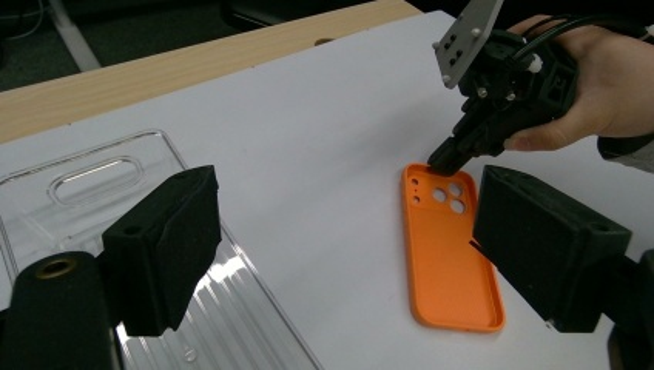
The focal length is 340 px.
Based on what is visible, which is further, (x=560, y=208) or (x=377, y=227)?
(x=377, y=227)

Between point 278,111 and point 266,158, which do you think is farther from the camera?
point 278,111

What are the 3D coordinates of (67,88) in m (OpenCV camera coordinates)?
(-0.283, -0.106, 0.361)

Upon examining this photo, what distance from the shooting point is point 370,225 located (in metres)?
0.304

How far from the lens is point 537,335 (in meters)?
0.271

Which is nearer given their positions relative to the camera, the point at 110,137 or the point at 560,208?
the point at 560,208

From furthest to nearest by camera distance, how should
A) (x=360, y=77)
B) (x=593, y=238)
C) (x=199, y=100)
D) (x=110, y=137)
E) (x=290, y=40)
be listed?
1. (x=290, y=40)
2. (x=360, y=77)
3. (x=199, y=100)
4. (x=110, y=137)
5. (x=593, y=238)

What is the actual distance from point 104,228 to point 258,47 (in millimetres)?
319

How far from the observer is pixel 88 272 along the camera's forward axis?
2.42 inches

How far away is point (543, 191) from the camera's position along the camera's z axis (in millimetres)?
85

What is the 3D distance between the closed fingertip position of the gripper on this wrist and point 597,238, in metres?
0.064

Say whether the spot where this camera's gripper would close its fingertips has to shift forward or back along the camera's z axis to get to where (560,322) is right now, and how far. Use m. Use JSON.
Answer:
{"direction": "back", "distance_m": 0.036}

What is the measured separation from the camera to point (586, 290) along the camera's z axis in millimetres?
72

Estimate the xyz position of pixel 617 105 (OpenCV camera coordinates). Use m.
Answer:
(0.201, -0.055, 0.229)

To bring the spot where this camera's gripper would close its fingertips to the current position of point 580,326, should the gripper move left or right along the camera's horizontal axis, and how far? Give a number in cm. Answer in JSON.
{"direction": "right", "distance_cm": 4.7}

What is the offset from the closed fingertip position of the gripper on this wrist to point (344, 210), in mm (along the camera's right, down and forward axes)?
(7, 21, 197)

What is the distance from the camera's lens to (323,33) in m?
0.520

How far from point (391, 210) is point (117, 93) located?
323 millimetres

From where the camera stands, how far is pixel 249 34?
483mm

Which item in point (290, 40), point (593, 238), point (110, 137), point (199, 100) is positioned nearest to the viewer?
point (593, 238)

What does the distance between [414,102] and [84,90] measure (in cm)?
38.1

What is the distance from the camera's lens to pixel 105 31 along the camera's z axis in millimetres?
1388

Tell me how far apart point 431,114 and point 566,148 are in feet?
0.599

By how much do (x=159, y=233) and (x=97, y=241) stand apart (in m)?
0.233

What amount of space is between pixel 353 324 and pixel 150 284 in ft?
0.688

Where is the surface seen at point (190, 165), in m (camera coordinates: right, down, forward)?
(-0.125, -0.018, 0.308)

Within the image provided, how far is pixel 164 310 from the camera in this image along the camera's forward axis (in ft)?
0.229
